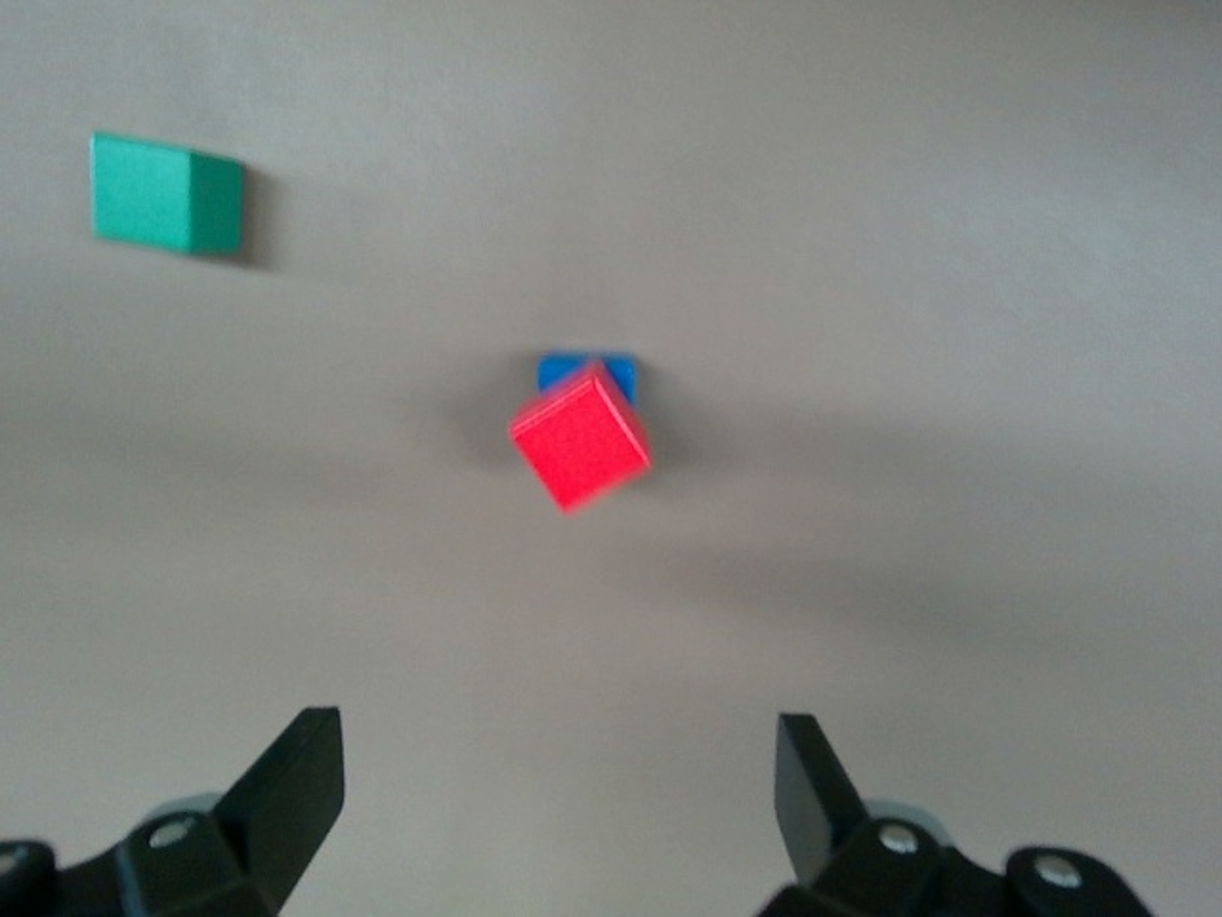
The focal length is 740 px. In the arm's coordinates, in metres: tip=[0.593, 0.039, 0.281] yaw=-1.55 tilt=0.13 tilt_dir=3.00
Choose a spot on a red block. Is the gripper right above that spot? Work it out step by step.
Red block: pixel (579, 434)
Where the gripper would land: (597, 491)
Gap right in the picture: about -0.007 m
Gap up in the picture: about 0.028 m
Picture right, in the arm's axes = (cos(yaw), sin(yaw)) = (cos(-1.55), sin(-1.55)) = (0.021, -1.000)
Picture up, in the arm's axes = (-sin(yaw), cos(yaw)) = (1.000, 0.021)
Move = gap right * picture right + gap up * picture up = -0.007 * (0.021, -1.000) + 0.028 * (1.000, 0.021) = (0.028, 0.008) m
New position = tip + move = (0.593, 0.039) + (0.028, 0.008) = (0.621, 0.047) m
Length of the move = sqrt(0.028^2 + 0.008^2) = 0.029 m
Lined up (within 0.02 m)? 0.029 >= 0.02, so no
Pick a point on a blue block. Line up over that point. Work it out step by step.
Blue block: pixel (558, 367)
Where the gripper would land: (597, 491)
Gap right in the picture: about -0.021 m
Gap up in the picture: about 0.051 m
Picture right, in the arm's axes = (cos(yaw), sin(yaw)) = (cos(-1.55), sin(-1.55)) = (0.021, -1.000)
Picture up, in the arm's axes = (-sin(yaw), cos(yaw)) = (1.000, 0.021)
Move = gap right * picture right + gap up * picture up = -0.021 * (0.021, -1.000) + 0.051 * (1.000, 0.021) = (0.051, 0.022) m
New position = tip + move = (0.593, 0.039) + (0.051, 0.022) = (0.644, 0.061) m
Length of the move = sqrt(0.051^2 + 0.022^2) = 0.056 m
Lined up before moving (within 0.02 m)? 0.056 >= 0.02, so no
